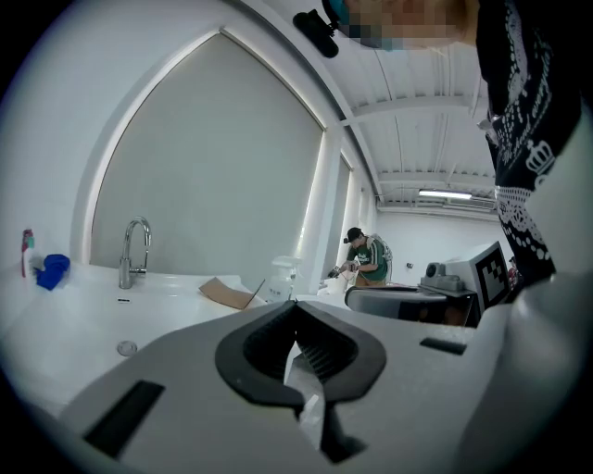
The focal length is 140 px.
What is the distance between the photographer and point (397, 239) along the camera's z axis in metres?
3.305

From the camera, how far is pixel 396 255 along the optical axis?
10.678ft

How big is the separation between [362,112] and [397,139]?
34.12 inches

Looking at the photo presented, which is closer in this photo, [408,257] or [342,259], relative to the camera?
[342,259]

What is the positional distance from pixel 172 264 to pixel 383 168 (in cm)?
367.2

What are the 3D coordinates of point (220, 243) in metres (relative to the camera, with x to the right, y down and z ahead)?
(-0.462, 0.067, 0.809)

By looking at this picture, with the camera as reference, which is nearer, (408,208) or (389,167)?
(389,167)

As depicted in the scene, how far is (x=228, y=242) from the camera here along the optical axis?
2.796ft

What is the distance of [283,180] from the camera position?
3.856 ft

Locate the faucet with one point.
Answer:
(134,251)

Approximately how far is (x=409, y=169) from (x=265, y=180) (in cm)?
311.2

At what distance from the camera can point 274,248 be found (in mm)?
1185

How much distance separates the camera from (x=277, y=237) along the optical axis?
1197mm

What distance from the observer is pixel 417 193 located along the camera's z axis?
2.811 m

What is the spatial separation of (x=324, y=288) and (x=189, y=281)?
203.3 cm

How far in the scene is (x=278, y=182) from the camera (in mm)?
1127

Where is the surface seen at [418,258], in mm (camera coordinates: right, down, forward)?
(3257, 674, 2919)

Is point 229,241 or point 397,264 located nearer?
point 229,241
